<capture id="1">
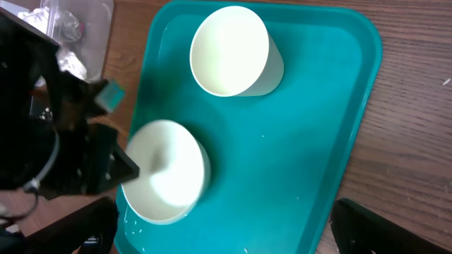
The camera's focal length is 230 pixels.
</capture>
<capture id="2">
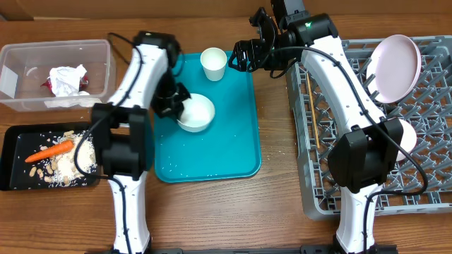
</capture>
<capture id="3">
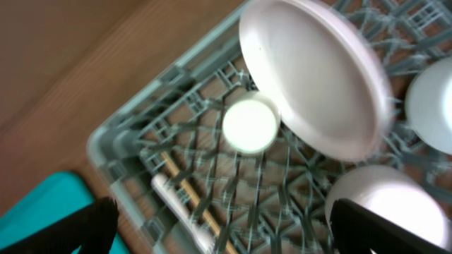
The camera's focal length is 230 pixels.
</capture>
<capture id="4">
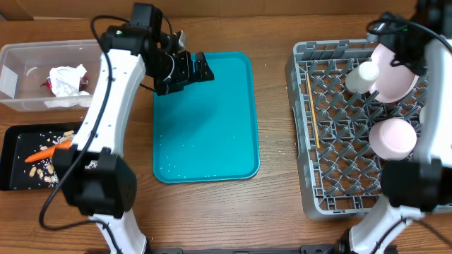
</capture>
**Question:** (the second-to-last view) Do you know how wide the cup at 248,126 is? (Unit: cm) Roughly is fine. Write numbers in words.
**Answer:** seven centimetres

